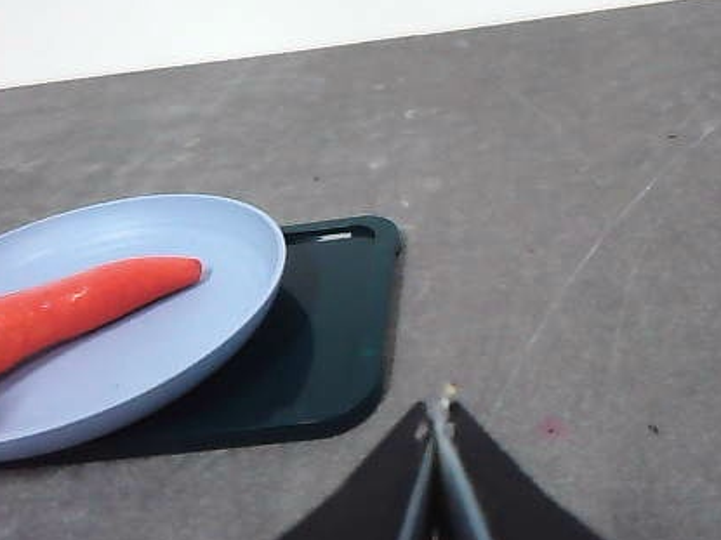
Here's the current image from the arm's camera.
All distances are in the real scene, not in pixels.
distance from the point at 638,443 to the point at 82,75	69.7 cm
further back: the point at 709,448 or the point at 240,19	the point at 240,19
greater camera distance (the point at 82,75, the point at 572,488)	the point at 82,75
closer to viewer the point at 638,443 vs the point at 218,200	the point at 638,443
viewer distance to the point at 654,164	43.7 cm
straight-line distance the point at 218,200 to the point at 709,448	27.7 cm
